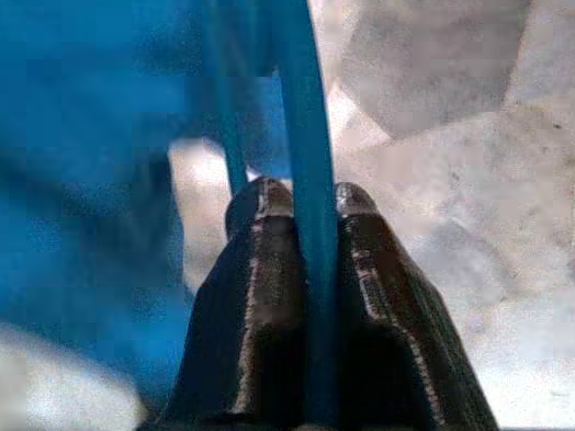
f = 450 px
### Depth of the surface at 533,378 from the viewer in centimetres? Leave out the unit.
66.1

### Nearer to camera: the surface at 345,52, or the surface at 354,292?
surface at 354,292

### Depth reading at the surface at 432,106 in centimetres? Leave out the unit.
77.9

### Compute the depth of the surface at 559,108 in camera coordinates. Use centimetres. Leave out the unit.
74.4

